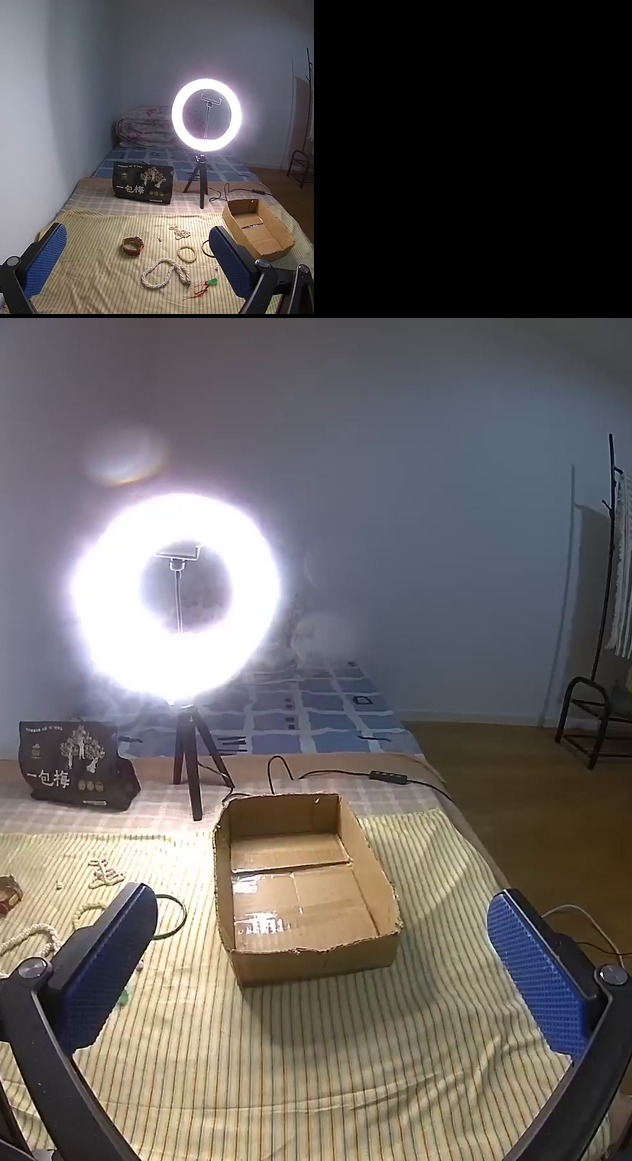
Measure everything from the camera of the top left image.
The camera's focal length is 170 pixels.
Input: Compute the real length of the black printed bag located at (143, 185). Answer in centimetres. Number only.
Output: 23.8
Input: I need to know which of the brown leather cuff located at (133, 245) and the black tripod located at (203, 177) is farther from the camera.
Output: black tripod
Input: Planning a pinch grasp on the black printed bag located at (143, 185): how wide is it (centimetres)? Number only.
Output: 14.8
